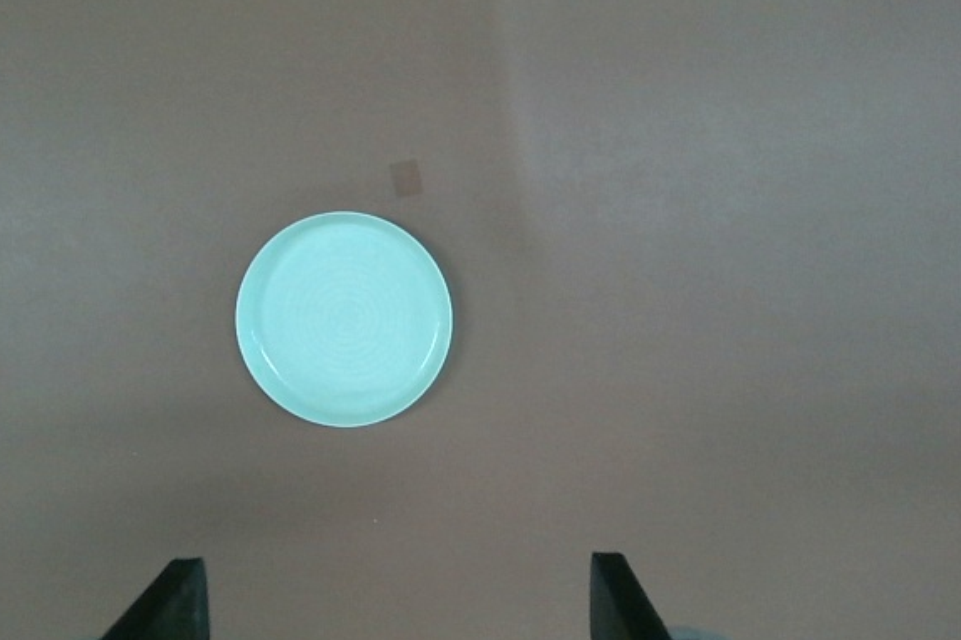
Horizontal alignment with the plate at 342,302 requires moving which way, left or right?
Left.
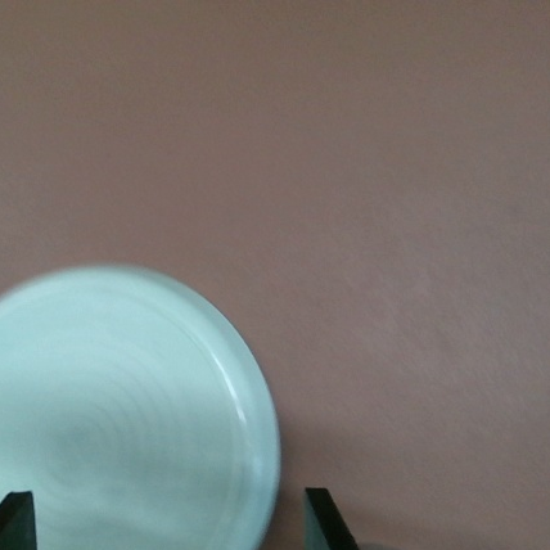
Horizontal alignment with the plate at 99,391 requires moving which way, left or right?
Left.
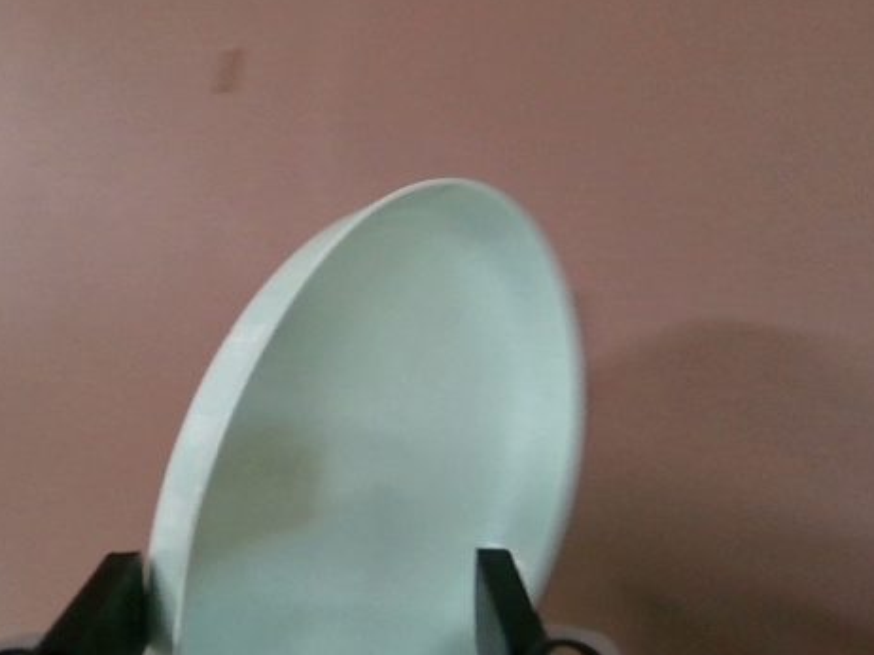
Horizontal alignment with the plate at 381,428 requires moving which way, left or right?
Right.
